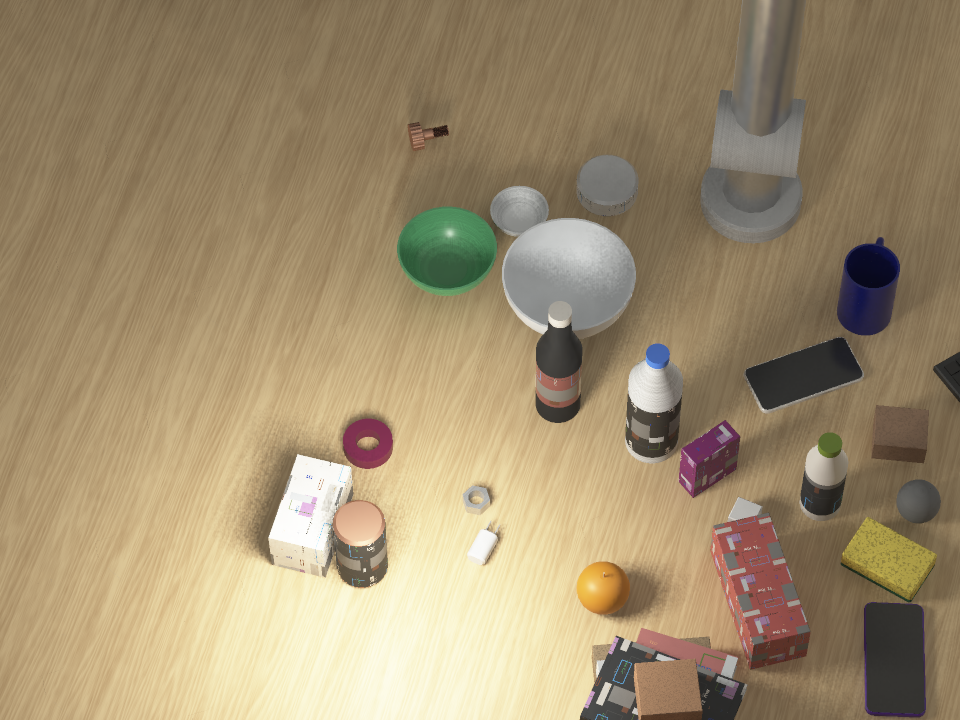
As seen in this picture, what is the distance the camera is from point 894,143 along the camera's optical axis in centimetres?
452.0

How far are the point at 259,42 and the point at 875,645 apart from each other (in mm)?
1261

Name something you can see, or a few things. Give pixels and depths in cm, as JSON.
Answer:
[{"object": "ball", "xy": [918, 501], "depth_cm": 416.4}, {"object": "sponge", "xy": [888, 559], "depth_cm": 414.8}]

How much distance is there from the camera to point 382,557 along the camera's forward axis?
412.2cm

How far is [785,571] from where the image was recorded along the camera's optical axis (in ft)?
13.43

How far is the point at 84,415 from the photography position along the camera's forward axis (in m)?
4.30

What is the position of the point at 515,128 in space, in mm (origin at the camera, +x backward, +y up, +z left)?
(-4538, 324, -50)

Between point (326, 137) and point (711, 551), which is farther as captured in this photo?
point (326, 137)

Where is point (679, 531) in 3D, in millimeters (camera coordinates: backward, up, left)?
(-4205, -222, -259)

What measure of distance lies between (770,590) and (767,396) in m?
0.33

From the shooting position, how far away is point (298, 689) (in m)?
4.09

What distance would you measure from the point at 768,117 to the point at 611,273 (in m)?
0.31

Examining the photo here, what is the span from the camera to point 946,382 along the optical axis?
14.126 ft

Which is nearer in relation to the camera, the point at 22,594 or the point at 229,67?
the point at 22,594

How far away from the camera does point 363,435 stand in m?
4.28

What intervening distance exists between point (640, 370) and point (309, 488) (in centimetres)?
45.0

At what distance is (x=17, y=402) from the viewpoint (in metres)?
4.31

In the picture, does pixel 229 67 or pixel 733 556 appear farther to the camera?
pixel 229 67
